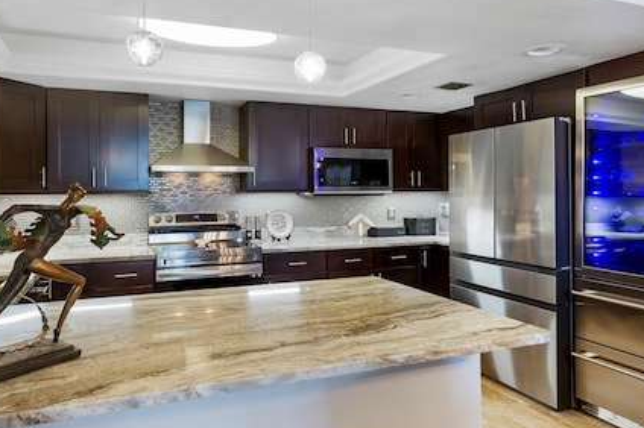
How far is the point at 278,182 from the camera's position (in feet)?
14.3

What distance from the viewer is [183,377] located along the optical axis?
3.78 feet

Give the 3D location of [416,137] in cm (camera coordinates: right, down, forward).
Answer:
(93, -77, 491)

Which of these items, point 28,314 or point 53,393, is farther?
point 28,314

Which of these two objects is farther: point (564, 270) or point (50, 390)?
point (564, 270)

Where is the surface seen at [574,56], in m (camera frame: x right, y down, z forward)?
(1.43, -0.90, 2.83)

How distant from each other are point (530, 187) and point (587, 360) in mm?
1048

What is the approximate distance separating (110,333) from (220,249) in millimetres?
2372

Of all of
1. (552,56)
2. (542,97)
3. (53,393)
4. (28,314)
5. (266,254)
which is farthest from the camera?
(266,254)

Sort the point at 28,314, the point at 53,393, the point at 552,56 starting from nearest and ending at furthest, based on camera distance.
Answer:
the point at 53,393 < the point at 28,314 < the point at 552,56

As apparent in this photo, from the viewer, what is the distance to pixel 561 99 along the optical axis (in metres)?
3.20

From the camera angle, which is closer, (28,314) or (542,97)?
(28,314)

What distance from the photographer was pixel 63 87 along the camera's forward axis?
3.56m

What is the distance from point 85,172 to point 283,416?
2.91 meters

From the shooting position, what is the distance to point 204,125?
4.17 meters

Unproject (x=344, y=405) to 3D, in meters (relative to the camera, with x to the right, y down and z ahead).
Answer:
(0.06, 0.59, 1.58)

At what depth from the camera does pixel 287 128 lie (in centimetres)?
435

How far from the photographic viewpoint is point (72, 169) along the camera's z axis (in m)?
3.64

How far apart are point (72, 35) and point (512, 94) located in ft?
10.2

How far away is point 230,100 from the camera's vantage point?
4263 millimetres

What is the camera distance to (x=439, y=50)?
8.80ft

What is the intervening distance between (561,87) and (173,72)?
2.66m

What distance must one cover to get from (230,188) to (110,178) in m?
1.08
